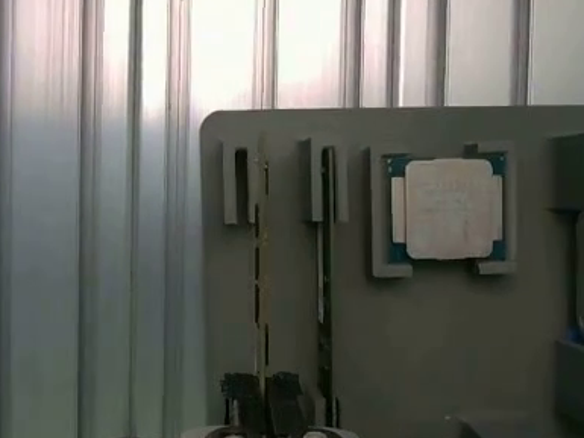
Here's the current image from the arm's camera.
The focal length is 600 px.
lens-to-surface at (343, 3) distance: 276 millimetres.
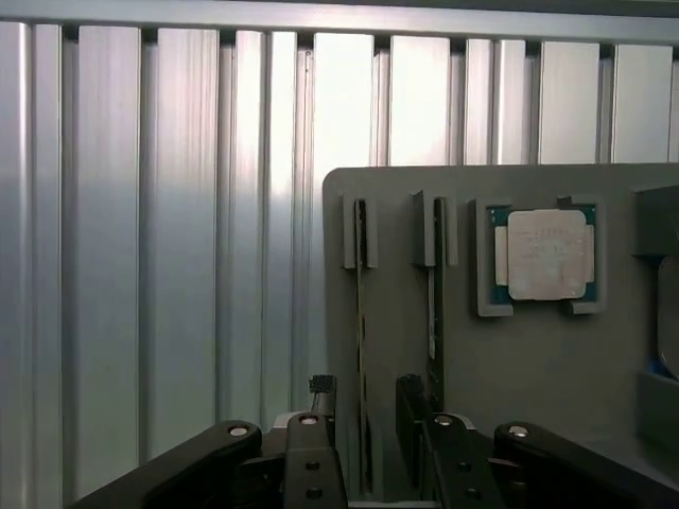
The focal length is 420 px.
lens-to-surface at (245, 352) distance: 214 millimetres.
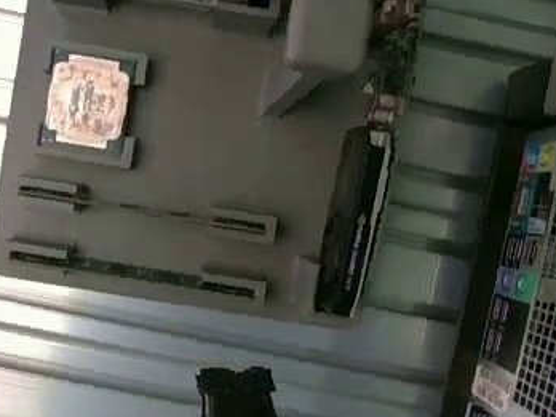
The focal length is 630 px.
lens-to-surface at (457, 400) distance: 376 millimetres.
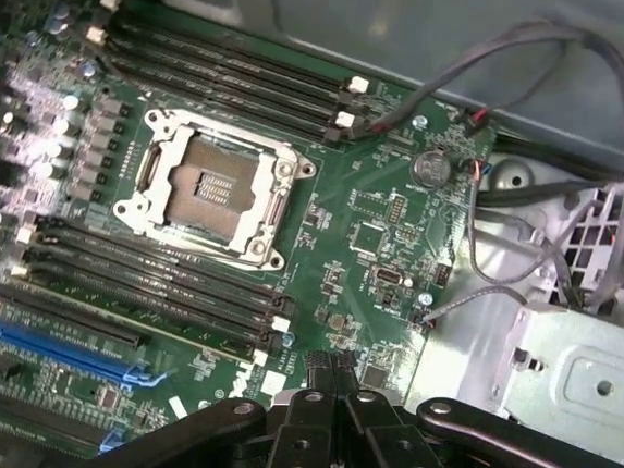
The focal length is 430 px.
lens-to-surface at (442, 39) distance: 195 millimetres.
